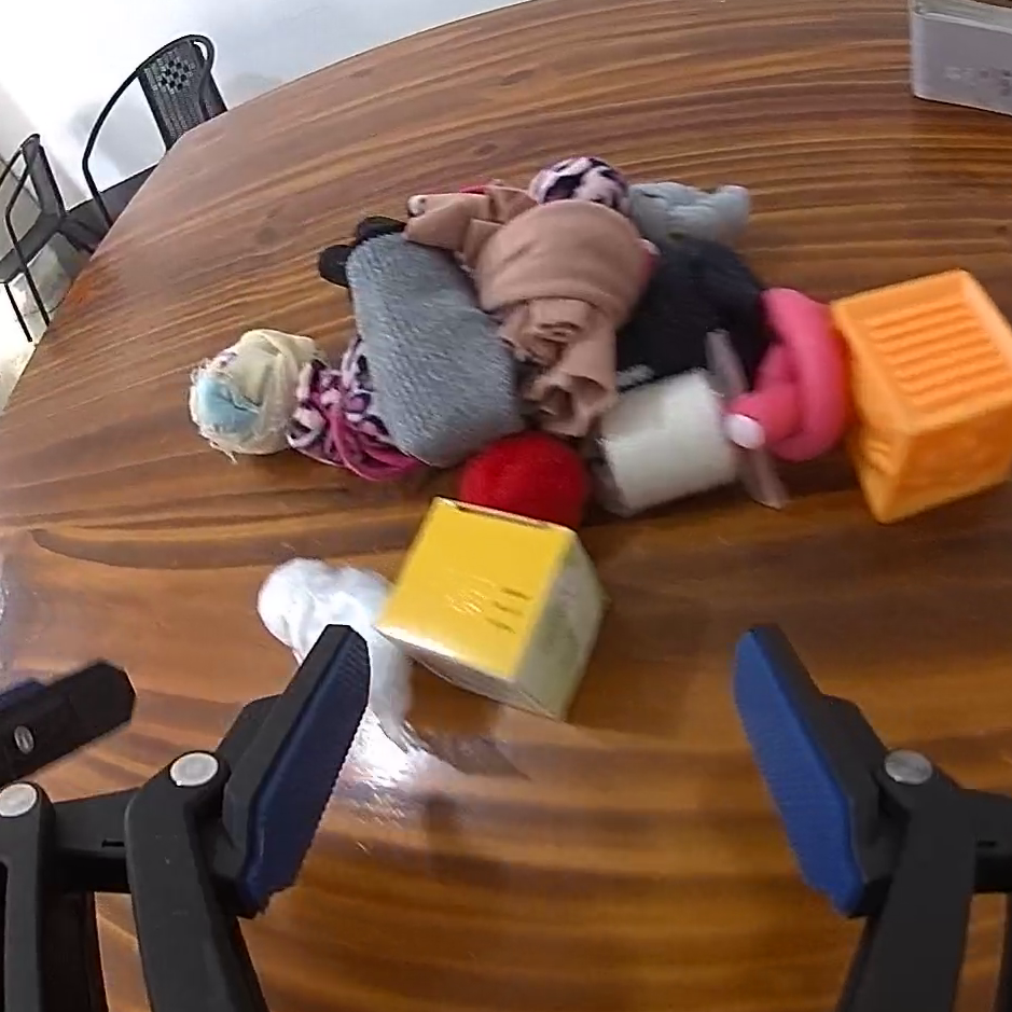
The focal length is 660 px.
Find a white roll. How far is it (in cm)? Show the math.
Position in the image: (661, 435)
Edge pixels: (640, 386), (676, 499)
Span in the image = sqrt((676 - 640)^2 + (499 - 386)^2) = 119 px
Physical span ≈ 3.8 cm
Depth = focal length * physical span / span in the image = 660 * 3.8 / 119 = 21.1 cm
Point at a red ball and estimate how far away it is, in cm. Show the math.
Position in the image: (529, 474)
Edge pixels: (470, 459), (589, 488)
Span in the image = sqrt((589 - 470)^2 + (488 - 459)^2) = 122 px
Physical span ≈ 4.0 cm
Depth = focal length * physical span / span in the image = 660 * 4.0 / 122 = 21.6 cm
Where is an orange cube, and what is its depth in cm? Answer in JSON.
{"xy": [948, 392], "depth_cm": 16.1}
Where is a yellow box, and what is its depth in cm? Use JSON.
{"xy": [499, 601], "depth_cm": 16.8}
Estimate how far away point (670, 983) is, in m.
0.144
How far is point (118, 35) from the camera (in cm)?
162.6
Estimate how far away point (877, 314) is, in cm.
18.2
